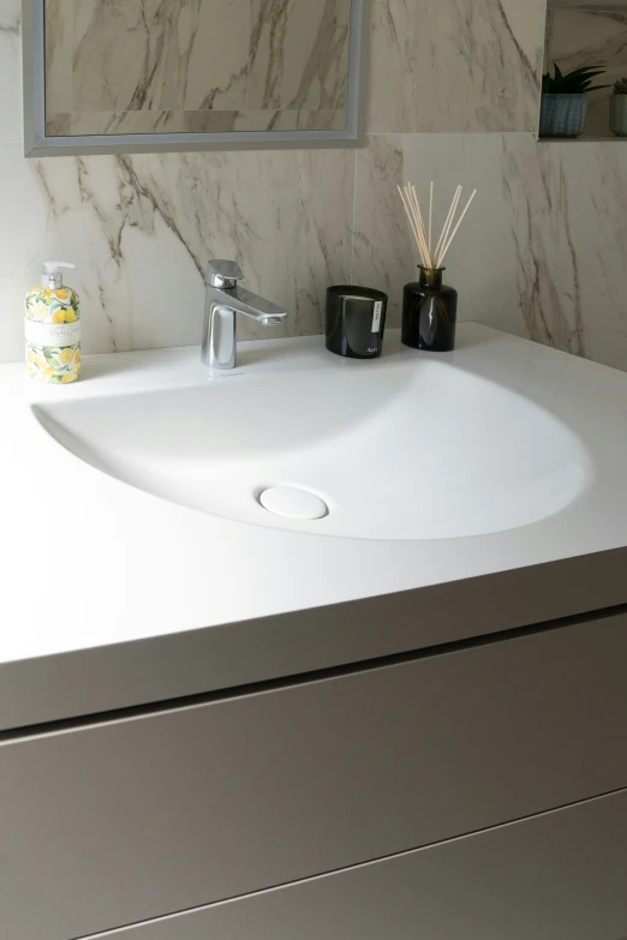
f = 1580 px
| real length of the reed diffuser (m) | 0.21 |
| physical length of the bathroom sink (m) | 0.65 |
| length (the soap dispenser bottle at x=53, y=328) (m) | 0.14 |
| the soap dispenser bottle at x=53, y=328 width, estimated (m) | 0.06 |
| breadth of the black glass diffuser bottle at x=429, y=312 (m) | 0.07 |
